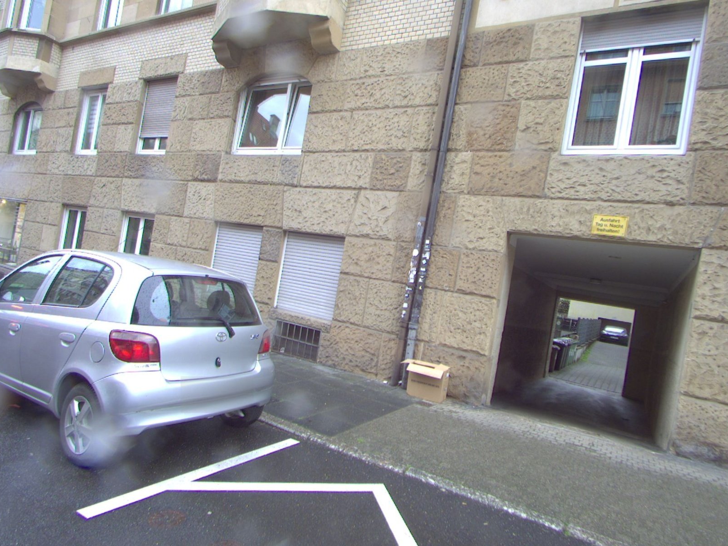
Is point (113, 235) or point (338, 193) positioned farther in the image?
point (113, 235)

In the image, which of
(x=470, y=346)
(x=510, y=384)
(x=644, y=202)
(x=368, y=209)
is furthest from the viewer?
(x=510, y=384)

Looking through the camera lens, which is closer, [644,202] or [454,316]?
[644,202]

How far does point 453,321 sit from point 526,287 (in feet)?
15.3

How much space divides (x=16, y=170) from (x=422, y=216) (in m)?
14.2

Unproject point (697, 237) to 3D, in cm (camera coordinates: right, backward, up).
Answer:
(378, -506, 39)

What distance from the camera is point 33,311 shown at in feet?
12.0

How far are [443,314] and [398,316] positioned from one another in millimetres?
722

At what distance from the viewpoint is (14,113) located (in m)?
14.8

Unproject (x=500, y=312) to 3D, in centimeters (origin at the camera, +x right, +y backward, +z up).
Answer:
(194, -636, -55)

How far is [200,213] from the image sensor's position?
9.53 m

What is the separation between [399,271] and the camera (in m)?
6.97

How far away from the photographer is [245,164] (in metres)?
8.98

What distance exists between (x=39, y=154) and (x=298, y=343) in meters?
11.1

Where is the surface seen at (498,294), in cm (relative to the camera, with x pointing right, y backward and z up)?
(187, -619, -28)

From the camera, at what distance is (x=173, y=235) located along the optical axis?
9929 millimetres

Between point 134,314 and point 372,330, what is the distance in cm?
427

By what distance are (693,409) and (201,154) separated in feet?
31.0

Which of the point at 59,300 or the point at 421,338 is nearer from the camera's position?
the point at 59,300

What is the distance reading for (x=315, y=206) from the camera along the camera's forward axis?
7950 mm

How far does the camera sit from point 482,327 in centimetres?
620

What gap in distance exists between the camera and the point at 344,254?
7532 millimetres

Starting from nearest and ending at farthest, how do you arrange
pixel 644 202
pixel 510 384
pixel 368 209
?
pixel 644 202 < pixel 368 209 < pixel 510 384
